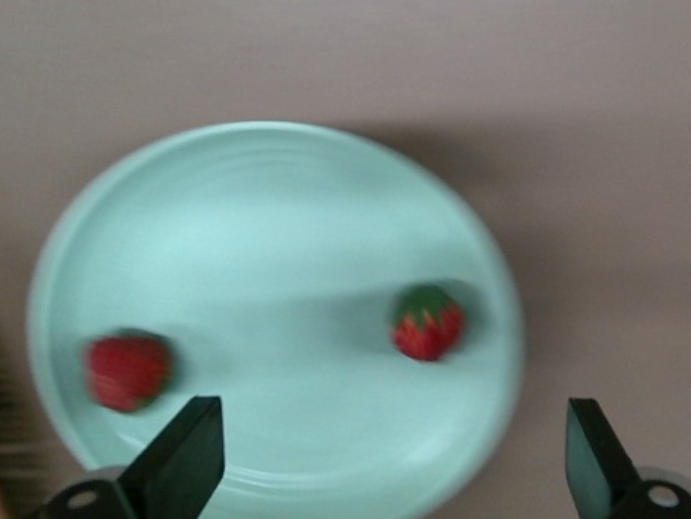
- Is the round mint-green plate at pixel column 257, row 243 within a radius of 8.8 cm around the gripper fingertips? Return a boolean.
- False
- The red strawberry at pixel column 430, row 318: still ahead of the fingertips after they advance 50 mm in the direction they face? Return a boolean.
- True
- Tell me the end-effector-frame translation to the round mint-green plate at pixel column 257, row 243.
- 6.8 cm left / 3.1 cm up / 9.5 cm forward
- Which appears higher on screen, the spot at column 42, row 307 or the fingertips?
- The spot at column 42, row 307
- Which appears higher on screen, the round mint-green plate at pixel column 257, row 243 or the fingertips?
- The round mint-green plate at pixel column 257, row 243
